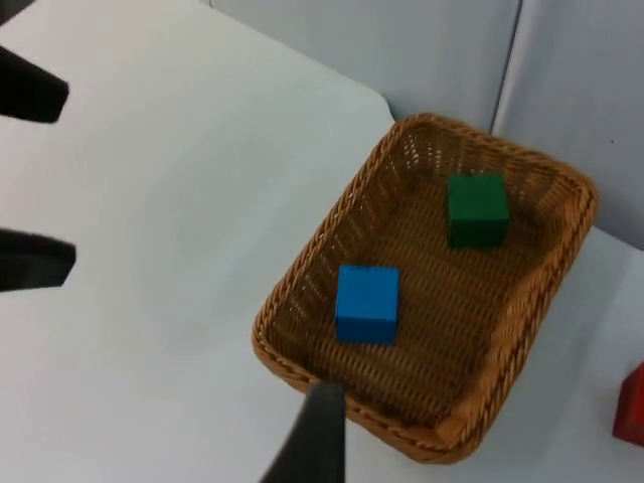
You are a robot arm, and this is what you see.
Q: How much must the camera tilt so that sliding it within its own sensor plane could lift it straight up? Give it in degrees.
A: 58
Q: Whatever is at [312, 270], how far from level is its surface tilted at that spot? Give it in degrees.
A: 77
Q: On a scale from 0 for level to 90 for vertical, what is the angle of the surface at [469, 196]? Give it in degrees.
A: 3
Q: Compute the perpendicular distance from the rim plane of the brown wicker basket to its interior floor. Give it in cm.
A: 5.6
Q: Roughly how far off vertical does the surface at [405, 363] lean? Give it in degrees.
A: 89
